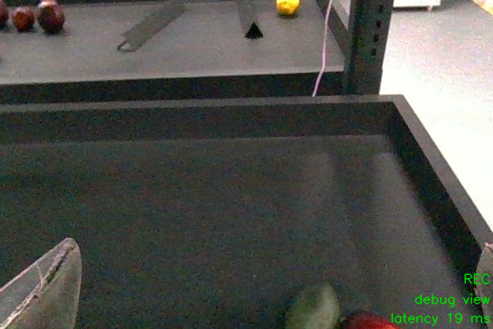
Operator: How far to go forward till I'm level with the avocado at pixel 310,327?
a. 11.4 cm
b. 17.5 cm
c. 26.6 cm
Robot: c.
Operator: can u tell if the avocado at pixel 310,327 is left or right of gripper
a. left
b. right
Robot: b.
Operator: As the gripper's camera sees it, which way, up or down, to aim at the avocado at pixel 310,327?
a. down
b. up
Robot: a.
